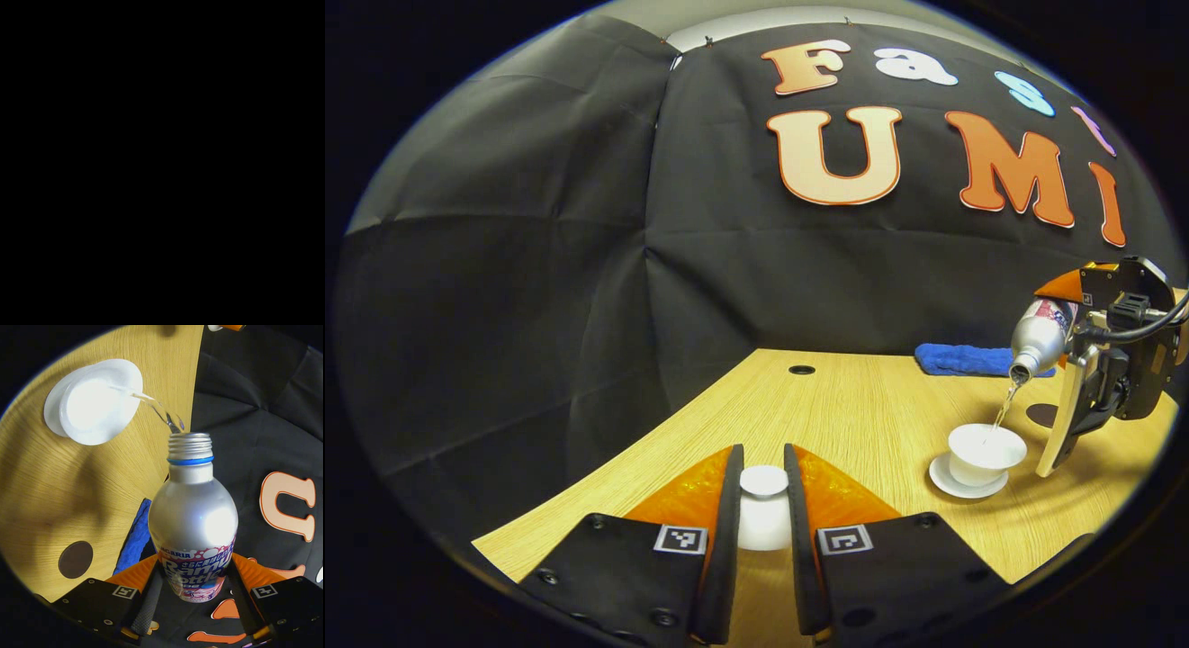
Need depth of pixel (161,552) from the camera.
92 millimetres
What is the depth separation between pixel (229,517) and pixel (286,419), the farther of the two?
347 millimetres
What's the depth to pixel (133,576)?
93 millimetres
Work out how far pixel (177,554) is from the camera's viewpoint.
81 millimetres
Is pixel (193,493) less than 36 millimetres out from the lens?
no
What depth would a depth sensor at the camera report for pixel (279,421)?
438 millimetres
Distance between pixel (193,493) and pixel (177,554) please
45 millimetres
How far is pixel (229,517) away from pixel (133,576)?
91 millimetres
